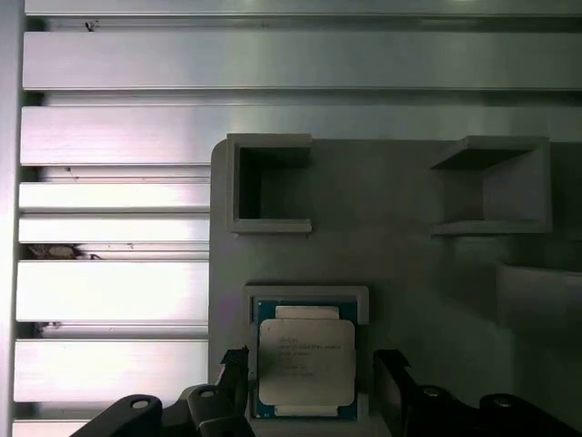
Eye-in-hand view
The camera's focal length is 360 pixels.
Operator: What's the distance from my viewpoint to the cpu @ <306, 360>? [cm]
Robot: Approx. 16.0 cm.
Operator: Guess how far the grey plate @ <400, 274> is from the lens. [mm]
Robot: Approx. 176 mm.
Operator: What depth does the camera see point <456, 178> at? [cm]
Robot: Approx. 17.7 cm.
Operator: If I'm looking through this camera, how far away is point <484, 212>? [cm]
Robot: Approx. 17.5 cm.
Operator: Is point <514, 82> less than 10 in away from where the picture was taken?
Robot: Yes.
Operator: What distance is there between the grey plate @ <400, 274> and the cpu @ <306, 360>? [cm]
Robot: Approx. 6.1 cm.
